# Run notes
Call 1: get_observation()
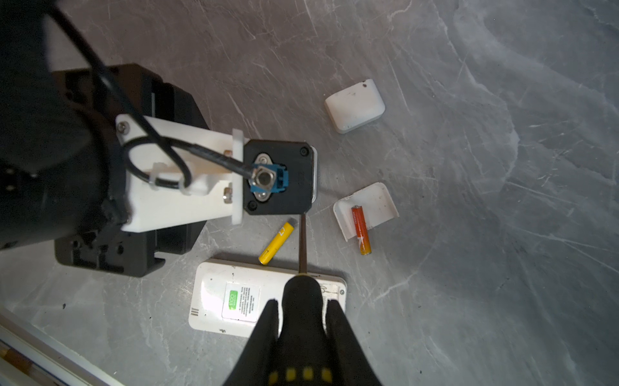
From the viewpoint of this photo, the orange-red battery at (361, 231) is 203 millimeters away.
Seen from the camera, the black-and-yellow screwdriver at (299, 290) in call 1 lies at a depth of 88 millimeters.
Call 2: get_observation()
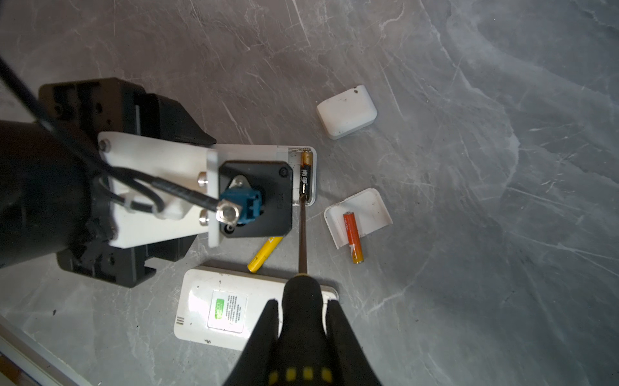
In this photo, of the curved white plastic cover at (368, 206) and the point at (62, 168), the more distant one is the curved white plastic cover at (368, 206).
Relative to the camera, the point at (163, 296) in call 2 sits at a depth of 207 millimeters.
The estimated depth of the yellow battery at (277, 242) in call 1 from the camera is 206 millimeters.
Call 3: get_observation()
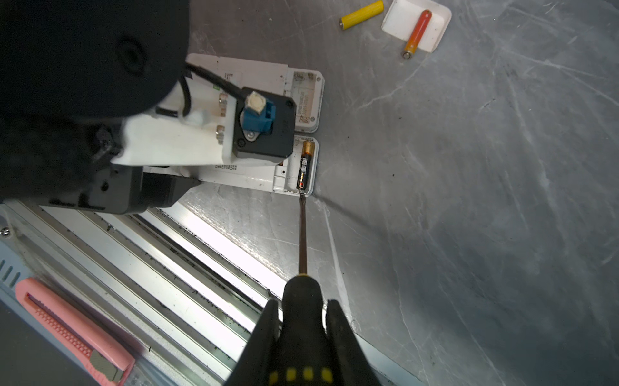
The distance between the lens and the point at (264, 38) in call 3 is 225 millimeters.
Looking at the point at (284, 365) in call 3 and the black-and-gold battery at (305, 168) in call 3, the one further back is the black-and-gold battery at (305, 168) in call 3.
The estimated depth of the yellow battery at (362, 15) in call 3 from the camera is 212 millimeters.
